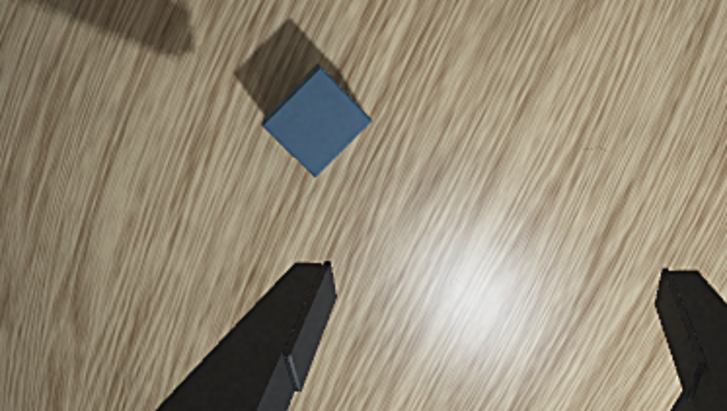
| range to the block near (316, 121) | 0.187 metres |
| pixel (634, 80) vs pixel (55, 69) farther | pixel (634, 80) |
| depth separation pixel (160, 127) to pixel (536, 406) | 0.065 metres |
| pixel (494, 250) depth | 0.235 metres |
| sensor-to-pixel (622, 223) distance | 0.241 metres |
| camera range to pixel (100, 298) | 0.220 metres |
